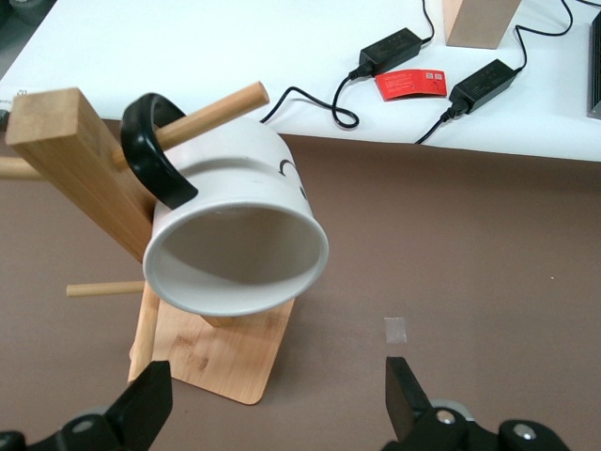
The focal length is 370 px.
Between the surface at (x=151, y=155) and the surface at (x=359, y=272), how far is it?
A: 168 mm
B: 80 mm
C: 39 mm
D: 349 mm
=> D
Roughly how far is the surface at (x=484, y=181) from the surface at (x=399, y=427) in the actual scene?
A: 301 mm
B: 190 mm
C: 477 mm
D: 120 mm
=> C
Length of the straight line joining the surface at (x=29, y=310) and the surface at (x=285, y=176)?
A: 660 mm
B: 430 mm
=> B
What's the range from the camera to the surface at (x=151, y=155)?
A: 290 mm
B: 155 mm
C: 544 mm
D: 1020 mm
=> B
